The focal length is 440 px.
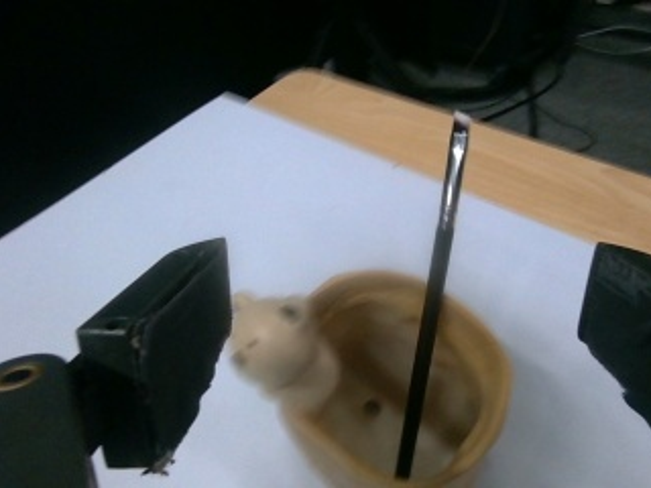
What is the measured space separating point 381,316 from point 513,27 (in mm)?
1349

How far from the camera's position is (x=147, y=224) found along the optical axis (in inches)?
12.50

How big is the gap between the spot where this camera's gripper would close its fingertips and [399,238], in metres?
0.16

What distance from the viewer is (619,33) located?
5.010 ft

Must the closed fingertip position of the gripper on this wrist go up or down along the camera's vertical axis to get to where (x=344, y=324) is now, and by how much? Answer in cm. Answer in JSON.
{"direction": "down", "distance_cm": 2.4}

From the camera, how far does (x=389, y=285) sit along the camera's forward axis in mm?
163

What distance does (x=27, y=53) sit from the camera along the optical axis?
81.5 cm

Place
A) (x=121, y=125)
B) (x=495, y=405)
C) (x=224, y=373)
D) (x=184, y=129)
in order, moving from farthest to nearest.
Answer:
(x=121, y=125)
(x=184, y=129)
(x=224, y=373)
(x=495, y=405)

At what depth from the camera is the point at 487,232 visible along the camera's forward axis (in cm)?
25.9

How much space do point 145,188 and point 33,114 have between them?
68.4 cm

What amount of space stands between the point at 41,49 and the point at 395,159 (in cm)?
79.2

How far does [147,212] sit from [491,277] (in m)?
0.24

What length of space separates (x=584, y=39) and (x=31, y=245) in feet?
6.03

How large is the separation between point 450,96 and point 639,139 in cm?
55.7

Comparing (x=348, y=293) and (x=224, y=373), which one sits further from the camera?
(x=224, y=373)

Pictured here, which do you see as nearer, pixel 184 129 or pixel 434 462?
pixel 434 462

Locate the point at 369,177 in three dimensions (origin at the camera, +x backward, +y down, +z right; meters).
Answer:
(-0.309, -0.046, 0.031)

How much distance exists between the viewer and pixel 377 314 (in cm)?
16.9

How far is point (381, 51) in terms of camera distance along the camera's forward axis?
1.29m

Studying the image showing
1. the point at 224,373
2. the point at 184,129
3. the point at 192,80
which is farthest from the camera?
the point at 192,80

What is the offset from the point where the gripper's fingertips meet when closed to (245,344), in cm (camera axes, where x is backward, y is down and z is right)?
(-1.4, 2.2, -4.0)

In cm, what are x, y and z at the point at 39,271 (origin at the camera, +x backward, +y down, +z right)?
(-30.5, 1.8, -18.7)

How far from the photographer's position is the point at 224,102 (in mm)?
407

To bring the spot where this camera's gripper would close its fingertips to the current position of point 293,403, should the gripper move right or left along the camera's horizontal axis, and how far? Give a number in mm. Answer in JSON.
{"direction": "left", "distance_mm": 27}

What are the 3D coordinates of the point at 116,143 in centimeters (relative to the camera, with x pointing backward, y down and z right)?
(-100.4, -22.1, -45.4)

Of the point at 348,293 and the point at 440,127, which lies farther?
the point at 440,127

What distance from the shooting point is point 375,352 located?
178mm
